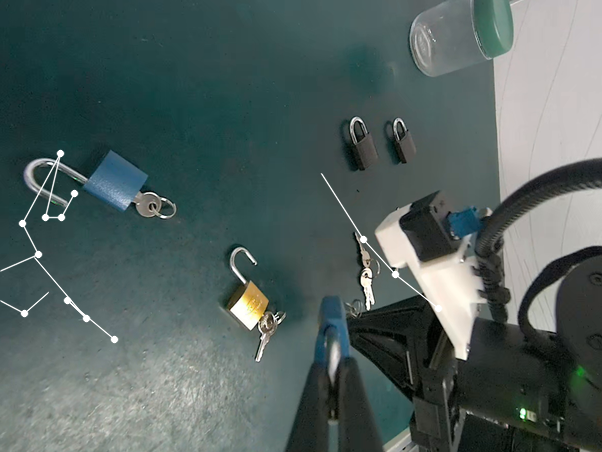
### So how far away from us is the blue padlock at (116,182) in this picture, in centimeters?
approx. 20.0 centimetres

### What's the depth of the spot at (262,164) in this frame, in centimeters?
approx. 27.9 centimetres

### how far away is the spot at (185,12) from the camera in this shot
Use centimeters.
approx. 23.4 centimetres

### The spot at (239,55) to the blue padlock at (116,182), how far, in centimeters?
approx. 13.3 centimetres

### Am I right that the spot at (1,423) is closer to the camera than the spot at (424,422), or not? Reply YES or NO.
YES

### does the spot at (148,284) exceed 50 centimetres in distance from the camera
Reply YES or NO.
NO

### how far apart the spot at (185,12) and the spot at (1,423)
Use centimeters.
approx. 24.0 centimetres

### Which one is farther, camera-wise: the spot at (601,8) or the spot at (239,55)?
the spot at (601,8)

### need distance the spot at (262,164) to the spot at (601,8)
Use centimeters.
approx. 77.1 centimetres

